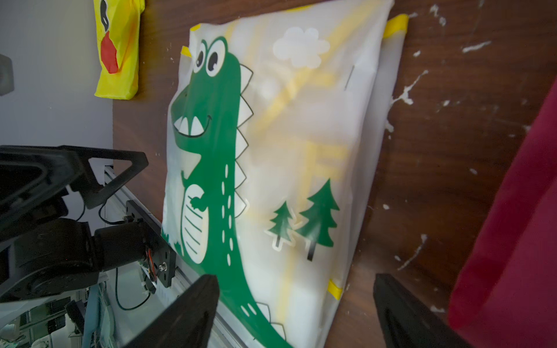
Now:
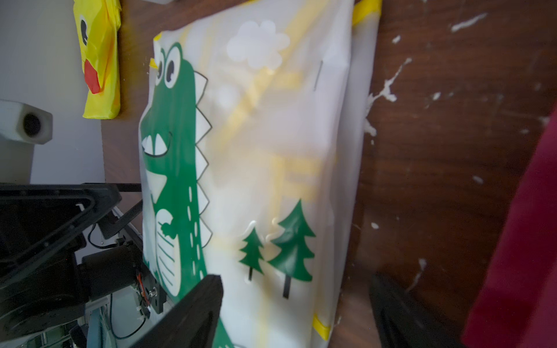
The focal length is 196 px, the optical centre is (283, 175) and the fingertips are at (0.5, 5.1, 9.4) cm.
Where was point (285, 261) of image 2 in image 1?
[311, 230]
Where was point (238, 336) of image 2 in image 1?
[262, 294]
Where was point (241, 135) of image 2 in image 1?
[279, 123]
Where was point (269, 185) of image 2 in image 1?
[302, 166]
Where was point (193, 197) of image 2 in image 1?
[229, 173]
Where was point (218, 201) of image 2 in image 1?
[254, 177]
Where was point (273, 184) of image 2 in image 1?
[305, 165]
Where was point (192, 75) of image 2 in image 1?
[237, 67]
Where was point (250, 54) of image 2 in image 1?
[294, 55]
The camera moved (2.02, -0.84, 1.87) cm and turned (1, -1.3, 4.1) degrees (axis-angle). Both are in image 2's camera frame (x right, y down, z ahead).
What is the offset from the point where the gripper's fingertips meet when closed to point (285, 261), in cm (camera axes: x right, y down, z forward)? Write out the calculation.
In image 1: (311, 230)
Lens distortion: small
With the camera's turn undone = (311, 230) rotated by (-1, 1.3, -4.1) degrees = (320, 232)
Disparity in x = 320 - 285 = 35 px
Pixels from centre = 320 - 283 = 37 px
Depth = (focal length · move right - pixels from centre · move ahead) / disparity = (196 · 2.02 - 37 · 1.87) / 35 = (395.92 - 69.19) / 35 = 326.73 / 35 = 9.3 cm
Right of the camera ≈ 0.1 cm
Down from the camera ≈ 3.9 cm
Offset = (right, down, depth) - fingertips = (0.1, 3.9, 9.3) - (0.5, 5.1, 9.4) = (-0.4, -1.2, -0.1) cm
Between the fingers? maybe
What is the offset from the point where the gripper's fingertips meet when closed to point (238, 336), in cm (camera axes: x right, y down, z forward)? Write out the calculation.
In image 1: (262, 294)
Lens distortion: small
With the camera's turn undone = (262, 294) rotated by (-1, 1.3, -4.1) degrees = (275, 300)
Disparity in x = 275 - 238 = 37 px
Pixels from centre = 275 - 283 = -8 px
Depth = (focal length · move right - pixels from centre · move ahead) / disparity = (196 · 2.02 - (-8) · 1.87) / 37 = (395.92 - (-14.96)) / 37 = 410.88 / 37 = 11.1 cm
Right of the camera ≈ -2.6 cm
Down from the camera ≈ 8.6 cm
Offset = (right, down, depth) - fingertips = (-2.6, 8.6, 11.1) - (0.5, 5.1, 9.4) = (-3.1, 3.5, 1.7) cm
Between the fingers? no
